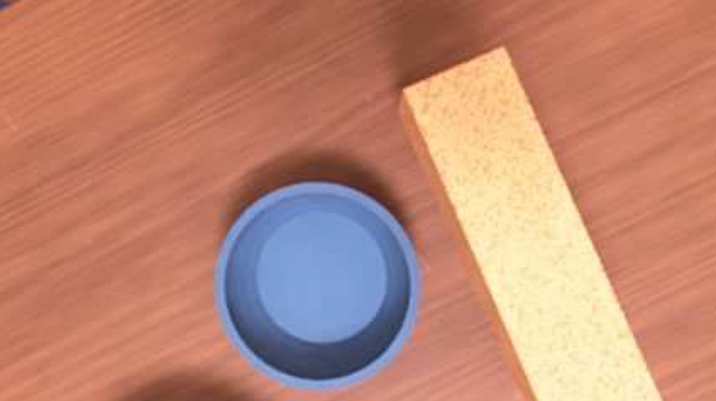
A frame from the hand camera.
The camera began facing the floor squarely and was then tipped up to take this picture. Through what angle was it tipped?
about 3°
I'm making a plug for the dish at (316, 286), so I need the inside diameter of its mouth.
about 3.4 inches
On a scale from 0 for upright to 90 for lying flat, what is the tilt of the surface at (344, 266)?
about 90°
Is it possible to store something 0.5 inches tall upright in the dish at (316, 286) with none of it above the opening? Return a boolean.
true
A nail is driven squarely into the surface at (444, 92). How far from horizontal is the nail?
about 90°
